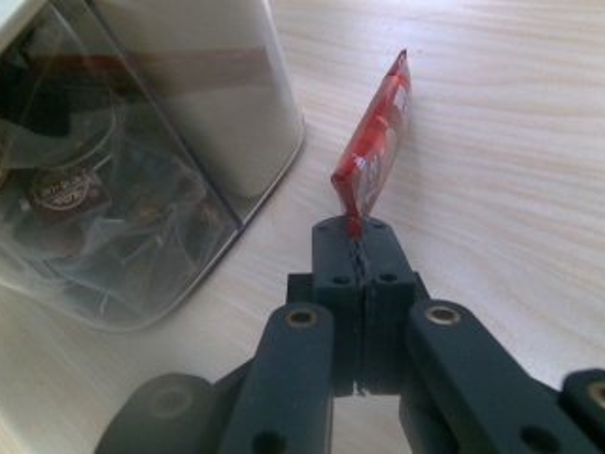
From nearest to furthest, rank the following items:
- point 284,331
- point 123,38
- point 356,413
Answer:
1. point 284,331
2. point 123,38
3. point 356,413

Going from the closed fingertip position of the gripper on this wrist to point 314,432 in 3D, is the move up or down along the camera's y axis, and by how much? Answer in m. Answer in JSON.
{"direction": "down", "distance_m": 0.018}

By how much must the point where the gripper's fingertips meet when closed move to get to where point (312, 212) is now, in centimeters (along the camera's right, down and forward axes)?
(-0.7, -1.3, 8.0)

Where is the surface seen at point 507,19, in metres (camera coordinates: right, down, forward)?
(0.117, -0.118, 0.230)

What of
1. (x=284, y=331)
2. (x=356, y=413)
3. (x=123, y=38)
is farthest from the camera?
(x=356, y=413)

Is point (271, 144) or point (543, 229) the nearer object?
point (543, 229)

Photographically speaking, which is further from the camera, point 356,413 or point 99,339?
point 99,339

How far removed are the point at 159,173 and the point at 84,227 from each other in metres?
0.030

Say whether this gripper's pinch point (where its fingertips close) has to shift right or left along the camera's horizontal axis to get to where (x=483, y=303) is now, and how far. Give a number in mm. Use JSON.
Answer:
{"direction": "right", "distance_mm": 55}

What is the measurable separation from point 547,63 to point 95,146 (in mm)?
211

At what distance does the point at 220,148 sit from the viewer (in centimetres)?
16.4

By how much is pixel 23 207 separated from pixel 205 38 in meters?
0.076

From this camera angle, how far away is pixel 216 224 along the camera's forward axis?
175 mm

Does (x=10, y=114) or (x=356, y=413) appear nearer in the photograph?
(x=10, y=114)

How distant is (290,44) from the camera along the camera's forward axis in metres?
0.272

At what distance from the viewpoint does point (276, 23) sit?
29.1 cm

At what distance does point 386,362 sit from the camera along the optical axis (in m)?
0.082

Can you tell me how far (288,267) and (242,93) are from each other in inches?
2.91

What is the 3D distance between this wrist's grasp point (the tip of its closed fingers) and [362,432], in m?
0.068

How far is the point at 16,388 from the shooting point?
18.2 cm

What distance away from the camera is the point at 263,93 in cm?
16.9

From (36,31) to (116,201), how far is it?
5.3 cm

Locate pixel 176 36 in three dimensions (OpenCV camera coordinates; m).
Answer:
(-0.039, -0.059, 0.128)

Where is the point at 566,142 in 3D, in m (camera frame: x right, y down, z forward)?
(0.116, -0.037, 0.176)

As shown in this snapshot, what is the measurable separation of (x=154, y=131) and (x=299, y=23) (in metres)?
0.188

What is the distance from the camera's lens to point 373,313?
0.080m

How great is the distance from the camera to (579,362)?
0.431ft
